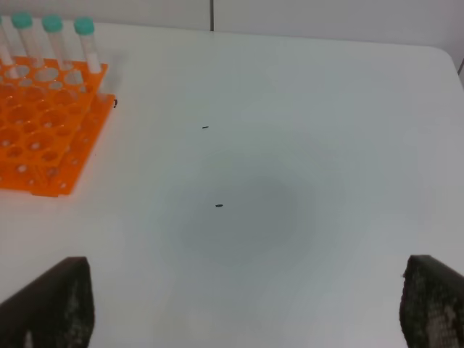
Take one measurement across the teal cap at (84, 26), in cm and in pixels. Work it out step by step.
True size ≈ 2.1 cm
Edges: (74, 26), (93, 26)
Size in the image = 93 - 74 = 19 px
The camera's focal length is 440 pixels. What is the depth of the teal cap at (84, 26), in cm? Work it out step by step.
Distance from the camera = focal length · true size / size in the image = 440 · 2.1 / 19 = 48.6 cm
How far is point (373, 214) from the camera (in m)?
0.481
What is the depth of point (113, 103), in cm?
58.8
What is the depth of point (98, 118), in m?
0.554
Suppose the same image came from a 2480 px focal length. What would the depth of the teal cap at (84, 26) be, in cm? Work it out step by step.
Distance from the camera = focal length · true size / size in the image = 2480 · 2.1 / 19 = 274.1 cm
